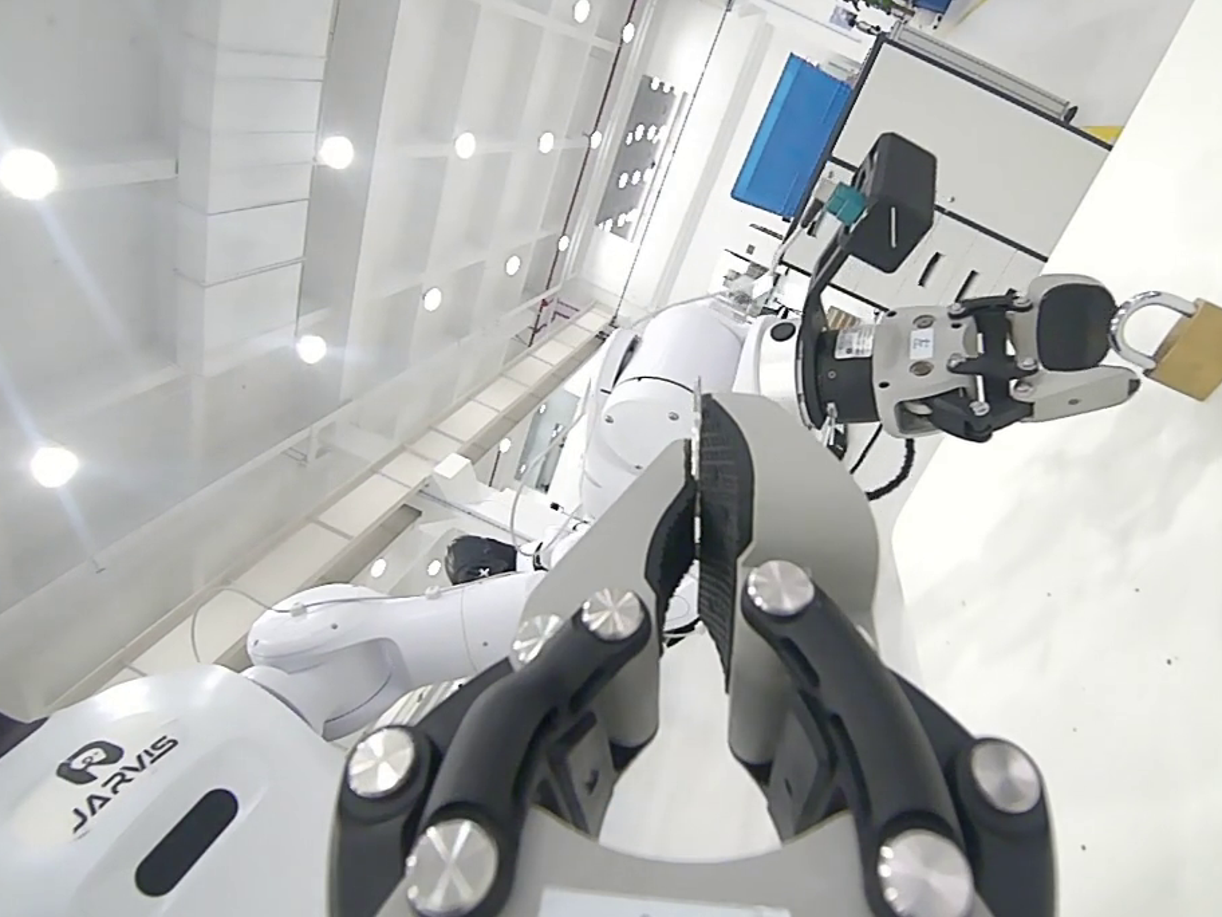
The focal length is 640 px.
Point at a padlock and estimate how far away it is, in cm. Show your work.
Pixel: (1211, 338)
Edge pixels: (1161, 383), (1196, 300)
Apparent span = sqrt((1196 - 1161)**2 + (383 - 300)**2) = 90 px
True span ~ 4.2 cm
Distance from the camera = focal length * true span / apparent span = 640 * 4.2 / 90 = 29.9 cm
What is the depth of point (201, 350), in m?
3.463
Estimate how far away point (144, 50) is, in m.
2.574
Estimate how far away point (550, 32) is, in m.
5.079
